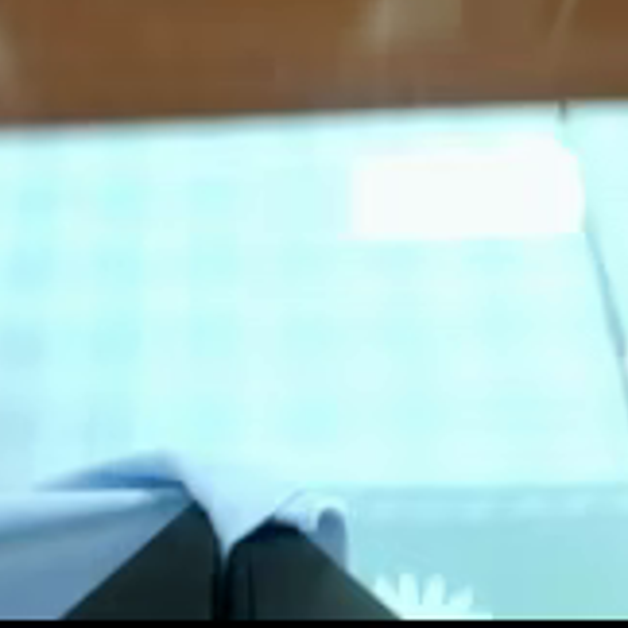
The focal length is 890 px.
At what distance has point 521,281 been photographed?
752 mm

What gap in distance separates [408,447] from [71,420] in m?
0.260

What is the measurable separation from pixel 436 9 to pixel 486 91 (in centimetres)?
11.1

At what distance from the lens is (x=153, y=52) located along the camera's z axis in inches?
33.94

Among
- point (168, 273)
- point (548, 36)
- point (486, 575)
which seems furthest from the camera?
point (548, 36)

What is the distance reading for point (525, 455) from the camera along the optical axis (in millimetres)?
673

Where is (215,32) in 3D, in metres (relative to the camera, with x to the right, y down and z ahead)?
(-0.097, -0.276, 0.877)

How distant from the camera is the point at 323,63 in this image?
864 millimetres

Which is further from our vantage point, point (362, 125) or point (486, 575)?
point (362, 125)

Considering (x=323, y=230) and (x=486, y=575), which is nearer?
(x=486, y=575)

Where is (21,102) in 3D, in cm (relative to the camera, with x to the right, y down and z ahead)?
(-27.6, -20.0, 82.5)

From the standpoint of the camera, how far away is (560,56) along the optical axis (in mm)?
876

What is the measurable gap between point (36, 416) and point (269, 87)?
381 mm

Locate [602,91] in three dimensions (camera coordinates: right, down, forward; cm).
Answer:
(26.1, -20.3, 85.6)

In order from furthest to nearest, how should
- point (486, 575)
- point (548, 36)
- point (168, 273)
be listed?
1. point (548, 36)
2. point (168, 273)
3. point (486, 575)

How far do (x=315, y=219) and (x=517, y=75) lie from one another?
248 mm

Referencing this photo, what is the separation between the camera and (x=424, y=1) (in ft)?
2.973

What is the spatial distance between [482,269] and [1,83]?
481mm

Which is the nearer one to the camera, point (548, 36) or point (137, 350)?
point (137, 350)

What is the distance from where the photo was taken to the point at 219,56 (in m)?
0.863

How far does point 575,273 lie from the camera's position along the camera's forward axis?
2.484 ft

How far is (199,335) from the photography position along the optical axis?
718 mm

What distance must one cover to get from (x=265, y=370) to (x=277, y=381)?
0.046 ft
